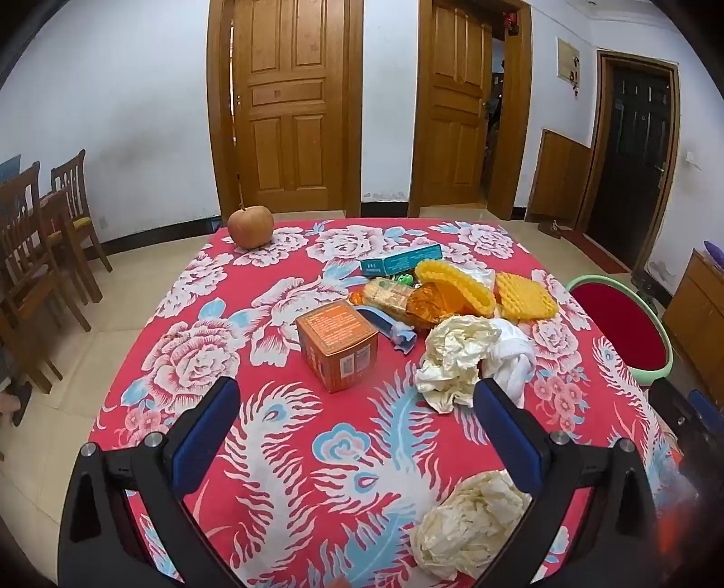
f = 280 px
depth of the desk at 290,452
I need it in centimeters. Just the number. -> 16.3
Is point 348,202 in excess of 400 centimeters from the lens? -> no
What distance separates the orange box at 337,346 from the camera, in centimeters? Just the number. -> 18.5
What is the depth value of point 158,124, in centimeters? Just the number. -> 119.9
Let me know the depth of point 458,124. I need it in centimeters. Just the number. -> 186.4
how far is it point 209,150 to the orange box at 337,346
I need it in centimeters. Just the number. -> 185.2
